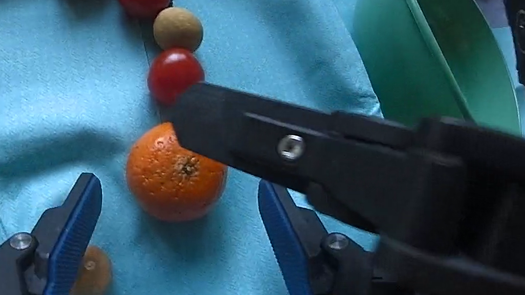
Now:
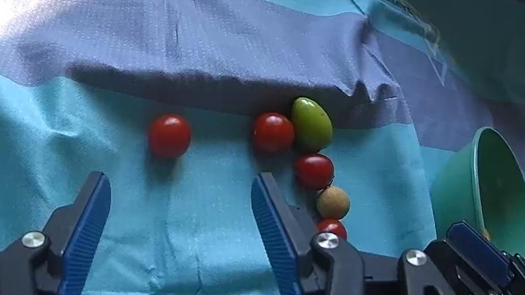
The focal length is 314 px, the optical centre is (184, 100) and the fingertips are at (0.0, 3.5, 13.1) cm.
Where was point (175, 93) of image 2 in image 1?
out of view
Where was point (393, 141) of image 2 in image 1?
out of view
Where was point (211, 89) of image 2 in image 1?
out of view
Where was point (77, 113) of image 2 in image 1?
out of view
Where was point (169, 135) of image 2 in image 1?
out of view
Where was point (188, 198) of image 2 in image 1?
out of view
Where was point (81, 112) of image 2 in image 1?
out of view
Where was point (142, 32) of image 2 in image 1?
out of view
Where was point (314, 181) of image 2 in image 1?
[142, 6]
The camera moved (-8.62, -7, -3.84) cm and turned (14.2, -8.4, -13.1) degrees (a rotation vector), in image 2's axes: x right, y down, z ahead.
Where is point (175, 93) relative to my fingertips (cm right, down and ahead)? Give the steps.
In image 1: out of view, so can't triangulate
Estimated depth ≈ 21.2 cm
Right of the camera = (x − centre x) × depth ÷ focal length = (175 − 184) × 21.2 ÷ 314 = -0.6 cm
Down from the camera = (y − centre y) × depth ÷ focal length = (93 − 100) × 21.2 ÷ 314 = -0.5 cm
From the fingertips = (right, down, depth) − fingertips = (-0.6, -0.5, 21.2) − (0.0, 3.5, 13.1) = (-0.6, -4.0, 8.1) cm
Would the fingertips close on that exact spot? no
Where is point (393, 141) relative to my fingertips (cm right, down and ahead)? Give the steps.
In image 1: out of view, so can't triangulate
Estimated depth ≈ 23.6 cm
Right of the camera ≈ 18.9 cm
Down from the camera ≈ 3.7 cm
From the fingertips = (right, down, depth) − fingertips = (18.9, 3.7, 23.6) − (0.0, 3.5, 13.1) = (18.9, 0.2, 10.5) cm
Would the fingertips close on that exact spot? no
